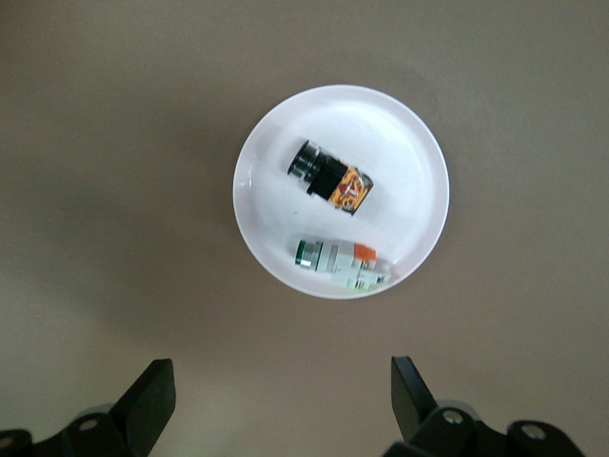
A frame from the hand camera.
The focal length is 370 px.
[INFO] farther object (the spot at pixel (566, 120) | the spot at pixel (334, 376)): the spot at pixel (334, 376)
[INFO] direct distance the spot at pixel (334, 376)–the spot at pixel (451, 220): 20 cm
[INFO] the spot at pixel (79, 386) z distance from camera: 43 cm
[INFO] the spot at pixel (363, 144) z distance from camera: 31 cm
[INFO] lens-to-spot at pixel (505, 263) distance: 33 cm
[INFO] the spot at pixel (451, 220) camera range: 33 cm
